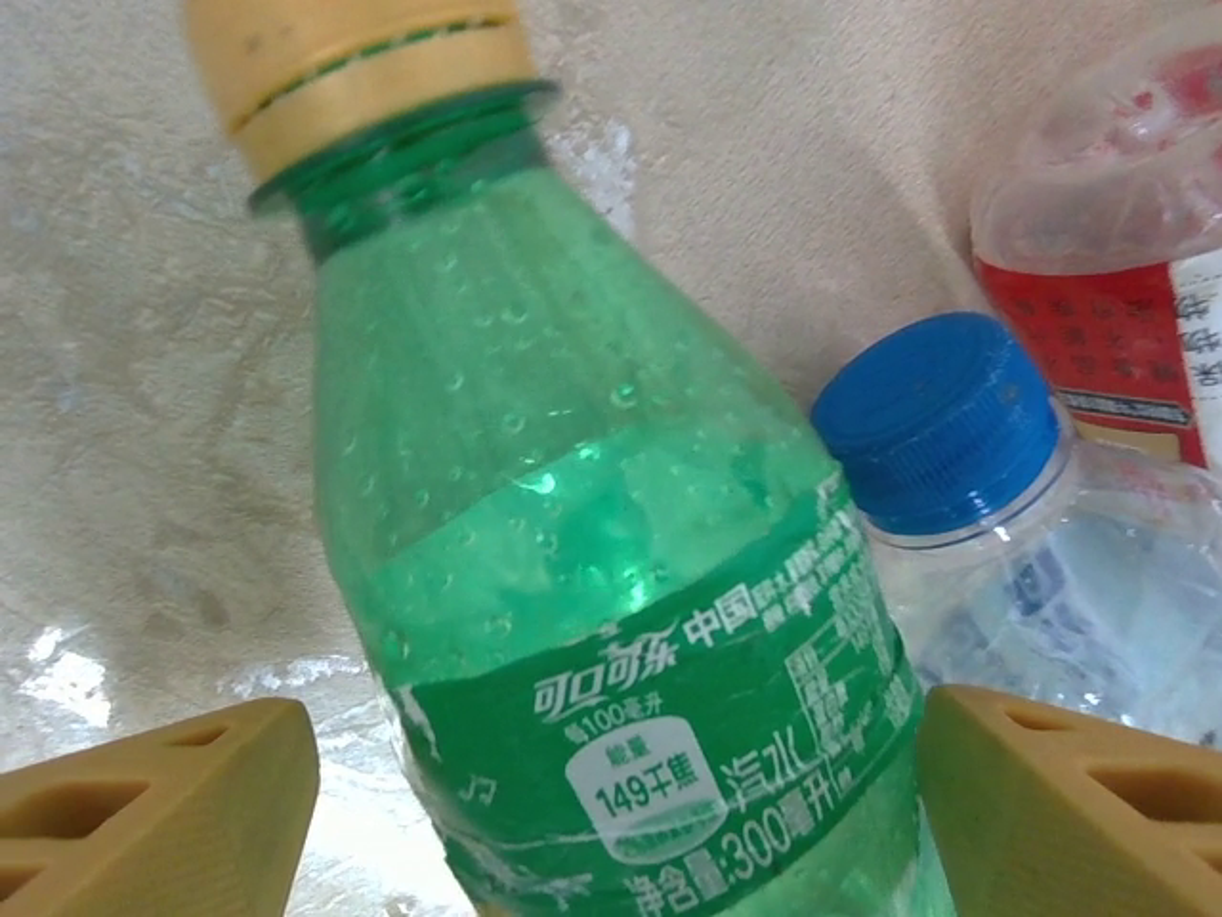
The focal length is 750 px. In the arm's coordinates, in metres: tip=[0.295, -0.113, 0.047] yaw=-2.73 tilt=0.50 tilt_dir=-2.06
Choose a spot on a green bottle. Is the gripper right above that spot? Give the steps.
Green bottle: pixel (611, 574)
Where the gripper would land: (609, 725)
Gap right in the picture ≈ -0.012 m
Gap up in the picture ≈ 0.029 m
Picture right, in the arm's axes = (cos(yaw), sin(yaw)) = (cos(-2.73), sin(-2.73)) = (-0.916, -0.400)
Picture up, in the arm's axes = (-sin(yaw), cos(yaw)) = (0.400, -0.916)
Move = gap right × picture right + gap up × picture up = -0.012 × (-0.916, -0.400) + 0.029 × (0.400, -0.916) = (0.023, -0.022) m
Target = tip + move = (0.295, -0.113) + (0.023, -0.022) = (0.318, -0.135) m
Length of the move = √(0.023² + (-0.022)²) = 0.032 m
Lined up (within 0.02 m)? 0.032 ≥ 0.02, so no
